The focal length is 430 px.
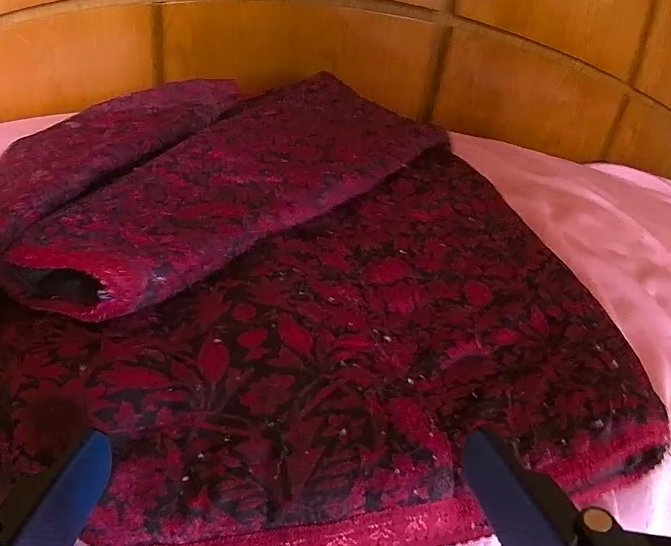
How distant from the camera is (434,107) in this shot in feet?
2.17

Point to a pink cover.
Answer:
(666, 292)

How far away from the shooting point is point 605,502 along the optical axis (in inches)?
6.54

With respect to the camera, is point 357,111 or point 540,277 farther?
point 357,111

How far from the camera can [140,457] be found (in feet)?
0.38

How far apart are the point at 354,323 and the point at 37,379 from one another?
12.8cm

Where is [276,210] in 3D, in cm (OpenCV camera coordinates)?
(-3.2, -3.4, 23.1)

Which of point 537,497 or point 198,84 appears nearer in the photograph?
point 537,497

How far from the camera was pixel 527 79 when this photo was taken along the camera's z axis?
24.83 inches

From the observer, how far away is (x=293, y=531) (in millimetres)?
110

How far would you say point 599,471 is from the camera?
0.16m

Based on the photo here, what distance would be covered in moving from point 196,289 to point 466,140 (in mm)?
521

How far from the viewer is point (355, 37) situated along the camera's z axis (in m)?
0.56

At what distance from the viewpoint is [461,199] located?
33.4cm

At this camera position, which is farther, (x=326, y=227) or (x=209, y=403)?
(x=326, y=227)

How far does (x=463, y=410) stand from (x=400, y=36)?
1.859 feet

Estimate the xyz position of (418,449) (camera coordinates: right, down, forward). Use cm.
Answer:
(2.9, 5.8, 13.2)

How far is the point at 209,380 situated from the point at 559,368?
0.17 m
